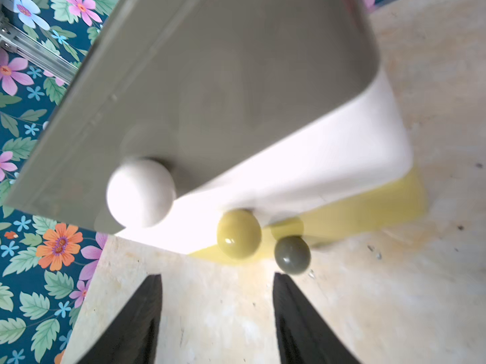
**Is the separation between the mustard knob and the tool tip below 17 millimetres?**
nope

